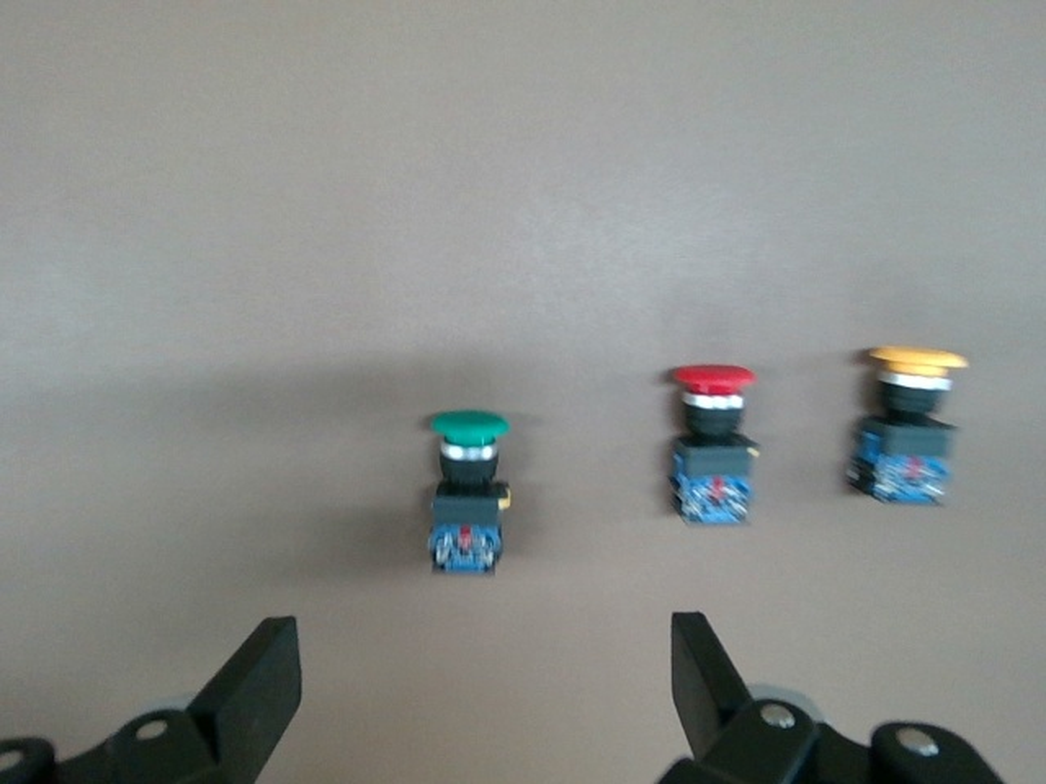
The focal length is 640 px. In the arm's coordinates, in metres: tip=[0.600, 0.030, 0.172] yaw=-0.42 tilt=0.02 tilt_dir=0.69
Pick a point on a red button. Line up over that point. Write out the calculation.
Red button: at (713, 461)
Where the gripper would land: (500, 476)
Offset right in the picture: about 0.104 m
Offset up in the picture: about 0.012 m
Picture right, in the arm's axes = (cos(yaw), sin(yaw)) = (cos(-0.42), sin(-0.42)) = (0.913, -0.408)
Picture up, in the arm's axes = (-sin(yaw), cos(yaw)) = (0.408, 0.913)
Move = offset right * picture right + offset up * picture up = 0.104 * (0.913, -0.408) + 0.012 * (0.408, 0.913) = (0.100, -0.031) m
New position = tip + move = (0.600, 0.030) + (0.100, -0.031) = (0.700, -0.001) m
Length of the move = sqrt(0.100^2 + (-0.031)^2) = 0.105 m
Lined up before the move (within 0.02 m)? 0.105 >= 0.02, so no
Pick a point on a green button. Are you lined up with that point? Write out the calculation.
Green button: at (469, 513)
Where the gripper would land: (500, 476)
Offset right in the picture: about -0.014 m
Offset up in the picture: about -0.014 m
Picture right, in the arm's axes = (cos(yaw), sin(yaw)) = (cos(-0.42), sin(-0.42)) = (0.913, -0.408)
Picture up, in the arm's axes = (-sin(yaw), cos(yaw)) = (0.408, 0.913)
Move = offset right * picture right + offset up * picture up = -0.014 * (0.913, -0.408) + (-0.014) * (0.408, 0.913) = (-0.018, -0.007) m
New position = tip + move = (0.600, 0.030) + (-0.018, -0.007) = (0.582, 0.023) m
Length of the move = sqrt((-0.018)^2 + (-0.007)^2) = 0.019 m
Lined up (within 0.02 m)? 0.019 < 0.02, so yes
